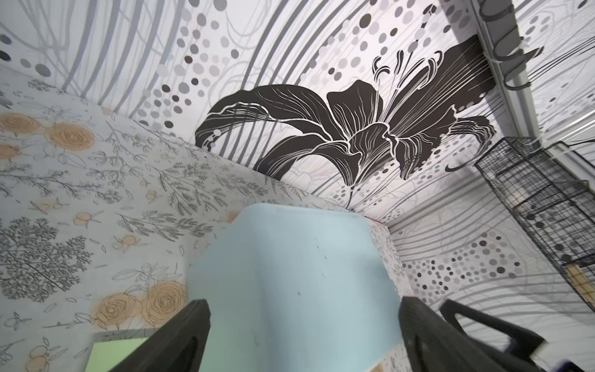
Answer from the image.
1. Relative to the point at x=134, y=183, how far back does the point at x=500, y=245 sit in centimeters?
25.9
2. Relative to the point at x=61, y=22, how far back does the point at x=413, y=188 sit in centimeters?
37.4
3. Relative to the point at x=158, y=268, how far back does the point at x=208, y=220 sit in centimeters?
7.0
